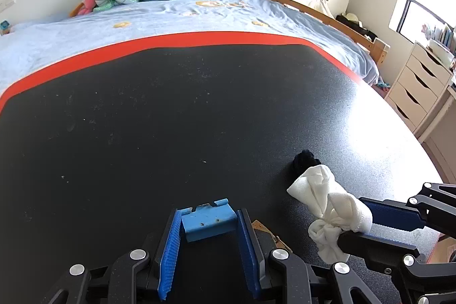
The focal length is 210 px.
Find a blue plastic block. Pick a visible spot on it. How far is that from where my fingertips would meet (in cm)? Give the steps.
Where the fingertips would meet: at (208, 219), depth ≈ 13.1 cm
Blue plastic block: at (207, 222), depth ≈ 11.4 cm
Ahead = object depth - fingertip depth = 11.4 - 13.1 = -1.7 cm
Right of the fingertips ≈ -0.1 cm
Down from the fingertips ≈ -0.3 cm
Straight-line distance = √(ahead² + right² + down²) = √((-1.7)² + (-0.1)² + (-0.3)²) = 1.7 cm
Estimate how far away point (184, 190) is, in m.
0.15
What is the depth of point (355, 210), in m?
0.09
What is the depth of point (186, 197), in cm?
15.0
